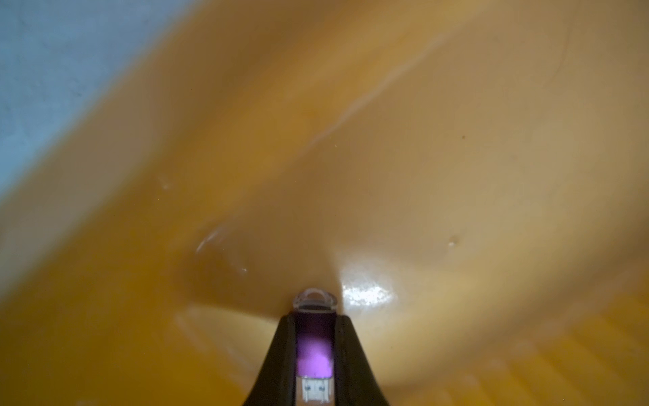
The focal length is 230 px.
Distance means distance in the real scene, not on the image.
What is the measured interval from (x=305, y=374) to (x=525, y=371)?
0.372 ft

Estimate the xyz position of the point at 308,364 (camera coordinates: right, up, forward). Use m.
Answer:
(-0.003, -0.046, 0.067)

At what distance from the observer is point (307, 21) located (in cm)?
7.2

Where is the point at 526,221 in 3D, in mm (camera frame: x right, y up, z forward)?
(85, -8, 93)

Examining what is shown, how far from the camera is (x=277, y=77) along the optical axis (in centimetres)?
7.5

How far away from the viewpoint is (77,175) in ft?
0.260

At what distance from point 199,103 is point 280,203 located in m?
0.041

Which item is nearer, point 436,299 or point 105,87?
point 105,87

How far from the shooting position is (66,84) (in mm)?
72

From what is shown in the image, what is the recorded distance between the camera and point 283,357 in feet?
0.216

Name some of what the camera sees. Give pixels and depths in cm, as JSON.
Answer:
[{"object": "purple usb flash drive", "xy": [313, 347], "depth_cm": 7.7}, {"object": "tub floor", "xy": [457, 175], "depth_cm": 8.6}]

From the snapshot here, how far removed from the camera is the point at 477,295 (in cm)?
10.4

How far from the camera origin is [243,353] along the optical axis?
0.101m

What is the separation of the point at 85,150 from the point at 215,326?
7.8cm

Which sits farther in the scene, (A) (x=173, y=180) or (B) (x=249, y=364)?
(B) (x=249, y=364)

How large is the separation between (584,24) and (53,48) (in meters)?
0.167

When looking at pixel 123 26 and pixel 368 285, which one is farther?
pixel 368 285

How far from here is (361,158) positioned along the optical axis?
8.2 centimetres
